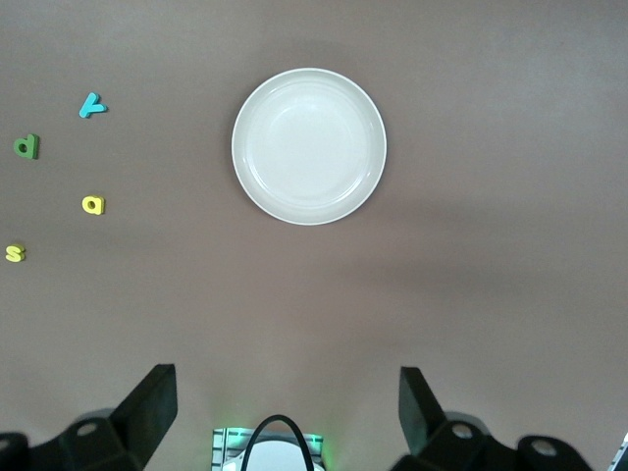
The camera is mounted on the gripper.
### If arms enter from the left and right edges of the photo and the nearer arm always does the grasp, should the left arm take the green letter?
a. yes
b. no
a

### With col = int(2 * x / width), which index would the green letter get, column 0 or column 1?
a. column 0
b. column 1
a

